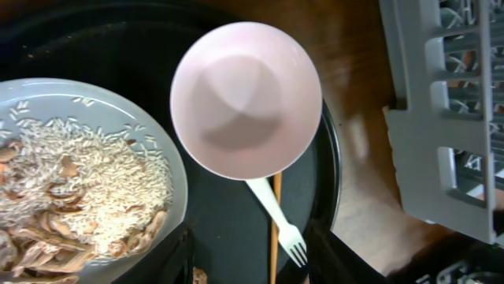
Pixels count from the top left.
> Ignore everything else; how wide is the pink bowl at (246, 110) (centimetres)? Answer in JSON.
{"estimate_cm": 11.8}
